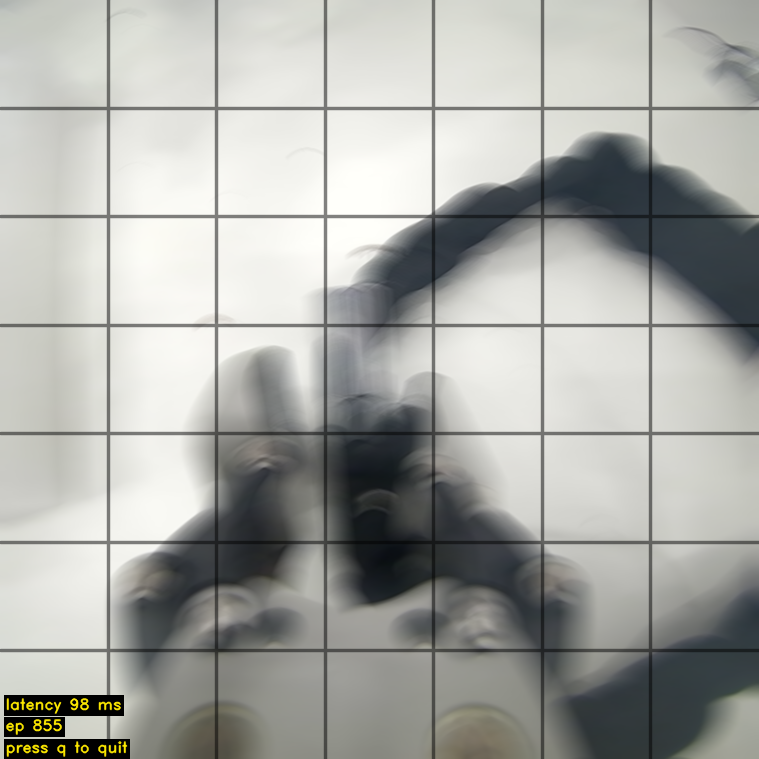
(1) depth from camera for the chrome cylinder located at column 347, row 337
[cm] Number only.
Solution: 10.8
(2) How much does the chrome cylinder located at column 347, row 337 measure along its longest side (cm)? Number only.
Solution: 4.9
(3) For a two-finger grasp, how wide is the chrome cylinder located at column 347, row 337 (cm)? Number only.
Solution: 1.7
